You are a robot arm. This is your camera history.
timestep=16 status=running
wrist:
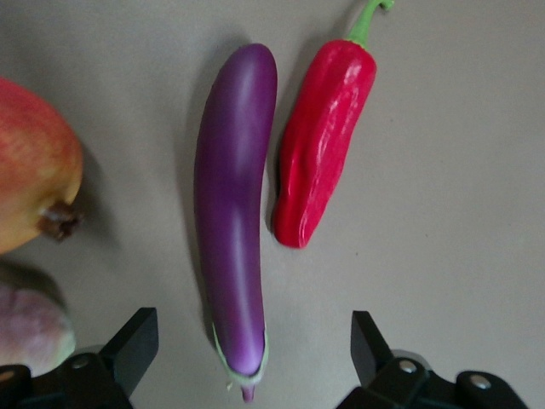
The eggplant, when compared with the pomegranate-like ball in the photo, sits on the right.
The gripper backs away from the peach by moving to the right.
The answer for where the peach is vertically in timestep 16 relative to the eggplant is down.
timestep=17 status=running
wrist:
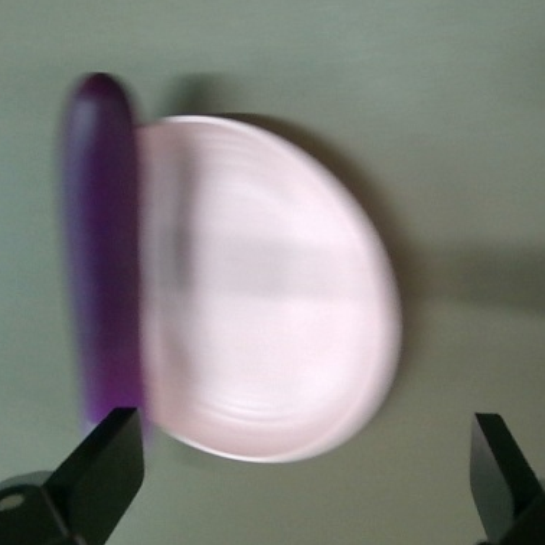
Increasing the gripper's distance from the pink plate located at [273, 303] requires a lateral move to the right.
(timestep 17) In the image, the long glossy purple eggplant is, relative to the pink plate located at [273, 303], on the left.
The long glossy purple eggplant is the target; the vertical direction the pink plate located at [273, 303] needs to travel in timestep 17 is up.
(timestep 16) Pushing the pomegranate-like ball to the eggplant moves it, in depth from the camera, farther
